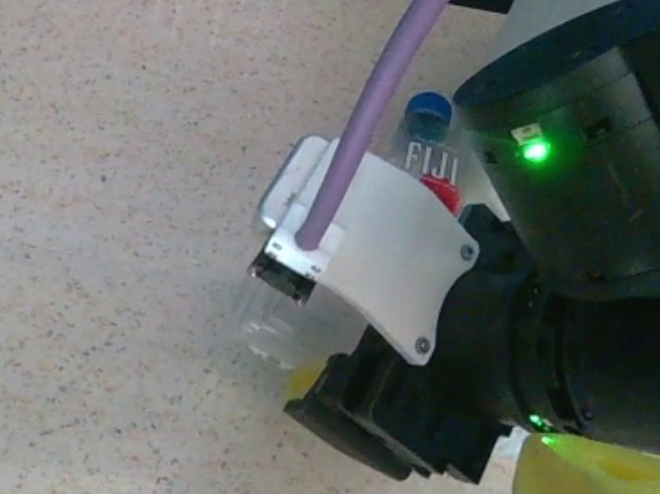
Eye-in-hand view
Along the viewing direction, how far away is pixel (545, 335), in m? Number only.
Answer: 0.220
Could you tell me how far apart pixel (545, 335) and pixel (337, 390) really are, in m? Number only.
Answer: 0.077
depth of pixel (536, 405)
In m, please. Number only.
Answer: 0.226
